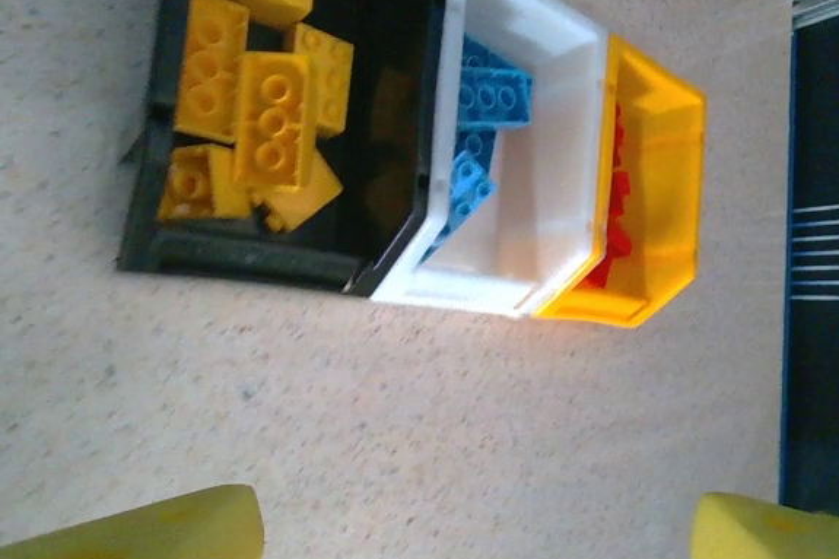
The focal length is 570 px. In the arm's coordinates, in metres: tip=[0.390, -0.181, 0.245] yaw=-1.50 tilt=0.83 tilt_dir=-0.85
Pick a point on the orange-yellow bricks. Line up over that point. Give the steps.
Orange-yellow bricks: pixel (273, 116)
Going straight down, the gripper lands at: (161, 380)
Offset right in the image ≈ 0.041 m
Offset up in the image ≈ 0.125 m
Image right, in the arm's axes = (cos(yaw), sin(yaw)) = (cos(-1.50), sin(-1.50)) = (0.071, -0.997)
Image up, in the arm's axes = (-sin(yaw), cos(yaw)) = (0.997, 0.071)
Move = offset right × image right + offset up × image up = 0.041 × (0.071, -0.997) + 0.125 × (0.997, 0.071) = (0.128, -0.032) m
Goal = tip + move = (0.390, -0.181) + (0.128, -0.032) = (0.518, -0.213) m
Length of the move = √(0.128² + (-0.032)²) = 0.132 m
Lined up to begin with (within 0.02 m)? 0.132 ≥ 0.02, so no
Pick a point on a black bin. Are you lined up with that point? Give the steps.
Black bin: pixel (234, 251)
Going straight down, the gripper lands at: (161, 380)
Offset right in the image ≈ 0.022 m
Offset up in the image ≈ 0.060 m
Image right, in the arm's axes = (cos(yaw), sin(yaw)) = (cos(-1.50), sin(-1.50)) = (0.071, -0.997)
Image up, in the arm's axes = (-sin(yaw), cos(yaw)) = (0.997, 0.071)
Move = offset right × image right + offset up × image up = 0.022 × (0.071, -0.997) + 0.060 × (0.997, 0.071) = (0.061, -0.018) m
Goal = tip + move = (0.390, -0.181) + (0.061, -0.018) = (0.451, -0.199) m
Length of the move = √(0.061² + (-0.018)²) = 0.064 m
Lined up (within 0.02 m)? 0.064 ≥ 0.02, so no
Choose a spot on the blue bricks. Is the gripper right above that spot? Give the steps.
Blue bricks: pixel (493, 94)
Going straight down, the gripper lands at: (161, 380)
Offset right in the image ≈ 0.167 m
Offset up in the image ≈ 0.161 m
Image right, in the arm's axes = (cos(yaw), sin(yaw)) = (cos(-1.50), sin(-1.50)) = (0.071, -0.997)
Image up, in the arm's axes = (-sin(yaw), cos(yaw)) = (0.997, 0.071)
Move = offset right × image right + offset up × image up = 0.167 × (0.071, -0.997) + 0.161 × (0.997, 0.071) = (0.172, -0.155) m
Goal = tip + move = (0.390, -0.181) + (0.172, -0.155) = (0.562, -0.336) m
Length of the move = √(0.172² + (-0.155)²) = 0.232 m
Lined up (within 0.02 m)? 0.232 ≥ 0.02, so no
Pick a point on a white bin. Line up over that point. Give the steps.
White bin: pixel (556, 151)
Going straight down, the gripper lands at: (161, 380)
Offset right in the image ≈ 0.217 m
Offset up in the image ≈ 0.135 m
Image right, in the arm's axes = (cos(yaw), sin(yaw)) = (cos(-1.50), sin(-1.50)) = (0.071, -0.997)
Image up, in the arm's axes = (-sin(yaw), cos(yaw)) = (0.997, 0.071)
Move = offset right × image right + offset up × image up = 0.217 × (0.071, -0.997) + 0.135 × (0.997, 0.071) = (0.150, -0.207) m
Goal = tip + move = (0.390, -0.181) + (0.150, -0.207) = (0.540, -0.388) m
Length of the move = √(0.150² + (-0.207)²) = 0.256 m
Lined up to begin with (within 0.02 m)? 0.256 ≥ 0.02, so no
